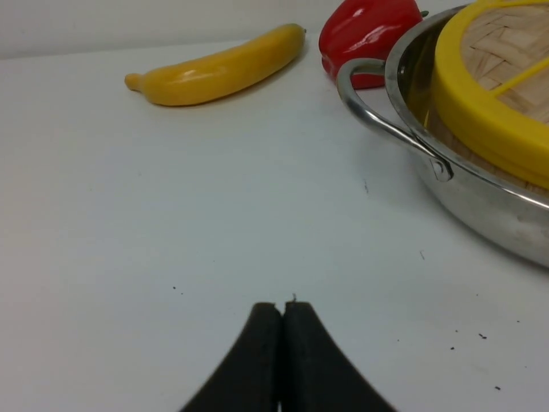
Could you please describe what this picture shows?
A white tabletop with a yellow banana, a shiny red pepper and a silver metal pan holding a yellow-rimmed woven item, with dark gripper tips at the bottom edge.
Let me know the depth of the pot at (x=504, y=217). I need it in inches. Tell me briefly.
The camera is 10.4 inches from the pot at (x=504, y=217).
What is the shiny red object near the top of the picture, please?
A red bell pepper, possibly a toy.
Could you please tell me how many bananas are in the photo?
There is one banana.
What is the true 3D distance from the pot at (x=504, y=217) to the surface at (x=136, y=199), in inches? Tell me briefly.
I get 9.4 inches.
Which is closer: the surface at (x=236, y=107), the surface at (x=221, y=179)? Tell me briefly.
The surface at (x=221, y=179) sits closer.
